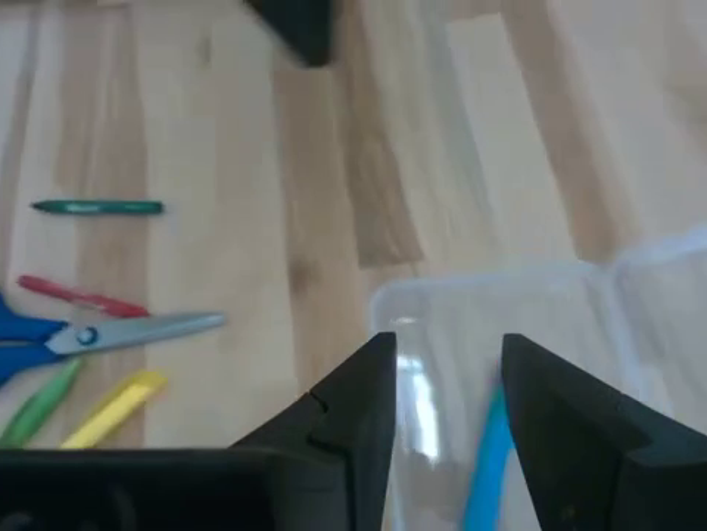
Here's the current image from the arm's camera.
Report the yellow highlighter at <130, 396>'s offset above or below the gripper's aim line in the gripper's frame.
down 100 millimetres

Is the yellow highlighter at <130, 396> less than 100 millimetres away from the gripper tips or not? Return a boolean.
false

